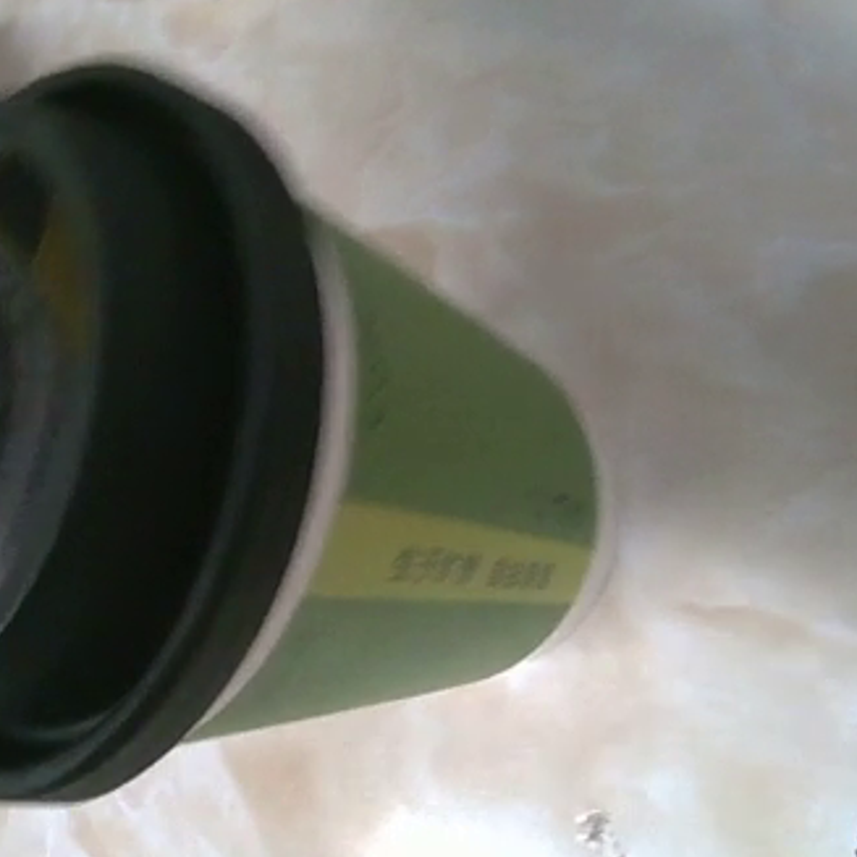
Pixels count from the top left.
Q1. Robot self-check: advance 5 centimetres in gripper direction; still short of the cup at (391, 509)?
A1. Nope

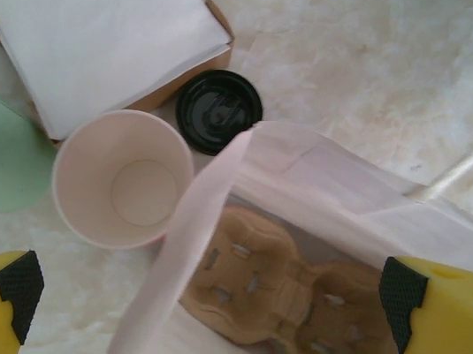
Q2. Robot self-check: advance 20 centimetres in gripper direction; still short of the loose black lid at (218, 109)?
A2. Yep

